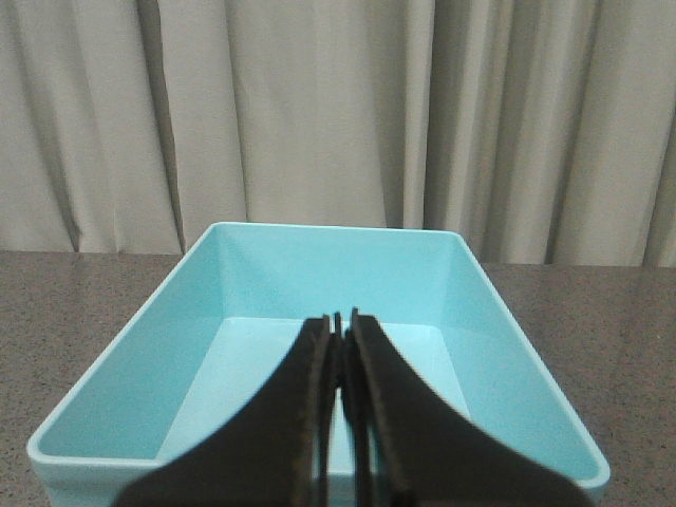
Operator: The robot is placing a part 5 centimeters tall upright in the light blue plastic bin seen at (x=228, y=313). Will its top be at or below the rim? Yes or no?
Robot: Yes.
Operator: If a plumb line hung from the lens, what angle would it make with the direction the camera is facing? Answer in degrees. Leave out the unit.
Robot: 69
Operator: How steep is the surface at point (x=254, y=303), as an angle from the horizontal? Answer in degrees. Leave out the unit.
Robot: 89
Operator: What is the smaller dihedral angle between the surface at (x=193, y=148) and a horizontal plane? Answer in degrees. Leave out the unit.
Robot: 86
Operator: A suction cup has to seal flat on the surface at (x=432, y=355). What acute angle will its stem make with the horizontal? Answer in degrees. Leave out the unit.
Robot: 89
